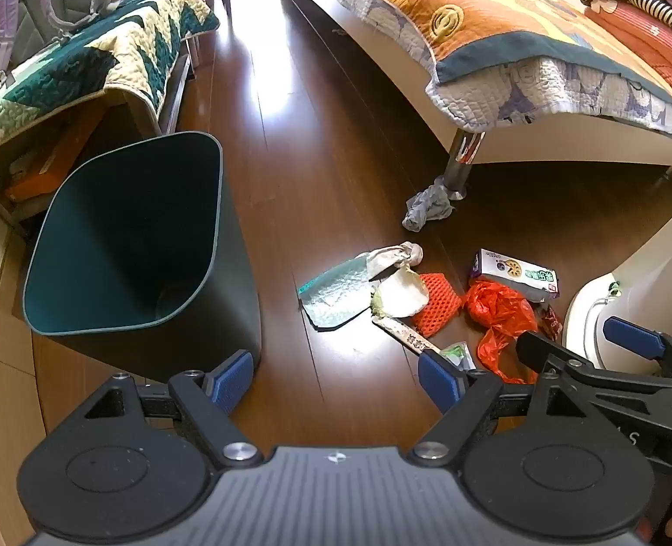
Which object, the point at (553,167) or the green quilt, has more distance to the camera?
the point at (553,167)
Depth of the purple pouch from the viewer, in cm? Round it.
There isn't a purple pouch in this view.
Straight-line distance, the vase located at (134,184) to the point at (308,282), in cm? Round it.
I can't spot any vase.
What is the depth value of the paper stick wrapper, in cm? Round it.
50 cm
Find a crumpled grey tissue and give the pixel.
(426,205)
